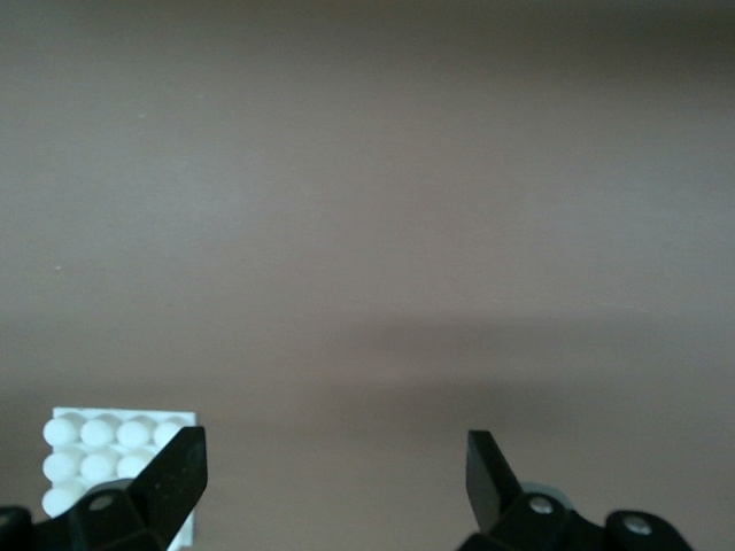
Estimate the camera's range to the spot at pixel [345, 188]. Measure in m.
0.409
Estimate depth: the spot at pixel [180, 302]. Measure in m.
0.409
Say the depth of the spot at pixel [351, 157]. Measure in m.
0.408
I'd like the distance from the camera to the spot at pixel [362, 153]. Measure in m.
0.408
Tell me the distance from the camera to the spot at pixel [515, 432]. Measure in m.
0.426
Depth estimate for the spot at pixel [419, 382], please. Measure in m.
0.421
